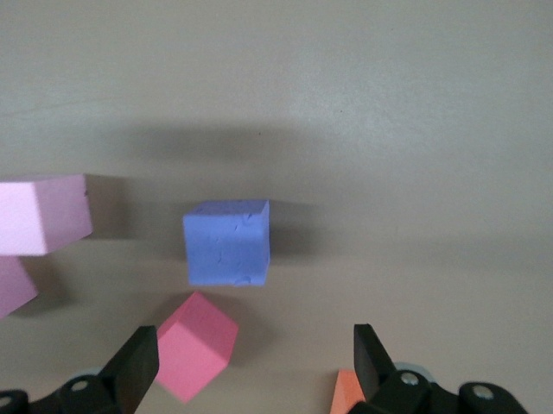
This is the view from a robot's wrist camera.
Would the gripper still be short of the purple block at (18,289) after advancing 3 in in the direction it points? Yep.
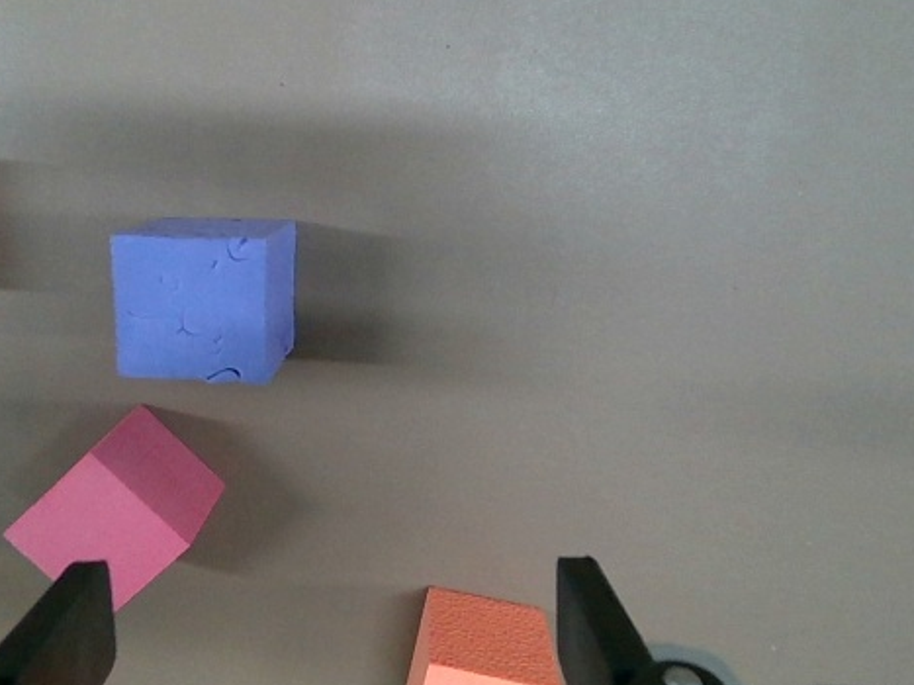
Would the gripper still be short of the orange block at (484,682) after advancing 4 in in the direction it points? Yep.
